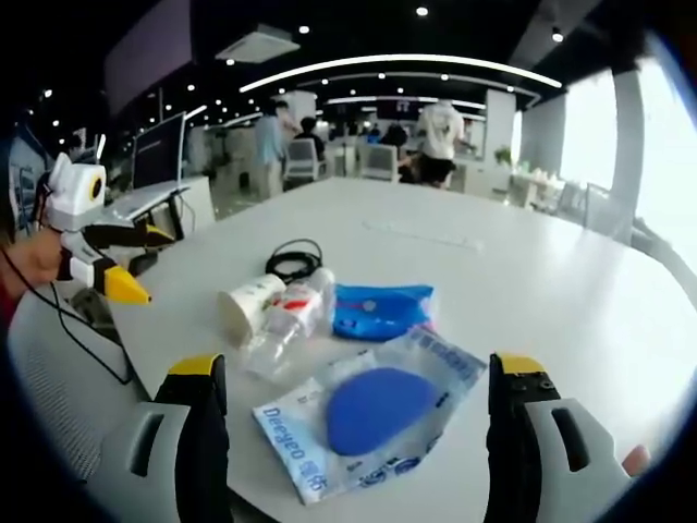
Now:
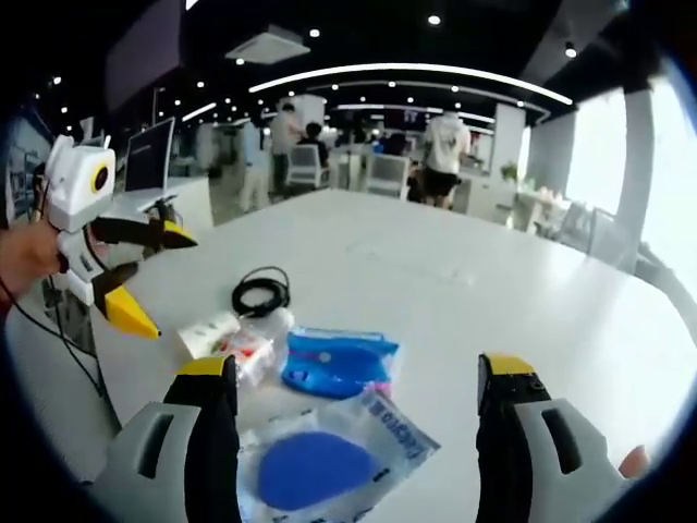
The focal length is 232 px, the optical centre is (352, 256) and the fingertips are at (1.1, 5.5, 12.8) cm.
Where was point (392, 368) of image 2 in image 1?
[429, 308]
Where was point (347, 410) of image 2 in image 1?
[400, 346]
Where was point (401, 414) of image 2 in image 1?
[448, 343]
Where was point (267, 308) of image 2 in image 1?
[305, 273]
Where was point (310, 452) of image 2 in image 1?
[374, 388]
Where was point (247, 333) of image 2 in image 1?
[299, 288]
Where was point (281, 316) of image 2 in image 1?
[324, 274]
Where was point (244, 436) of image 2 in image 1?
[305, 384]
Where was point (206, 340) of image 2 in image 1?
[256, 298]
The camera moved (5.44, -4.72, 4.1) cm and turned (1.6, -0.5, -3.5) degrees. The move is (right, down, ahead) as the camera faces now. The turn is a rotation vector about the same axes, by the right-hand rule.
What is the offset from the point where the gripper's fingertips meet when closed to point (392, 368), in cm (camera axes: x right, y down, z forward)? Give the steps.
Same point in image 1: (429, 308)
Lens distortion: too large to triangulate
Depth: about 27.1 cm
Right of the camera: about 5.0 cm
Down from the camera: about 14.3 cm
From the fingertips = (right, down, depth) - fingertips = (5.0, 14.3, 27.1) - (1.1, 5.5, 12.8) = (3.9, 8.8, 14.3) cm
Between the fingers? no
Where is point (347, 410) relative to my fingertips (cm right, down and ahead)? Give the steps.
Same point in image 1: (400, 346)
Lens distortion: too large to triangulate
Depth: about 20.1 cm
Right of the camera: about -0.5 cm
Down from the camera: about 15.8 cm
From the fingertips = (right, down, depth) - fingertips = (-0.5, 15.8, 20.1) - (1.1, 5.5, 12.8) = (-1.6, 10.3, 7.3) cm
Between the fingers? no
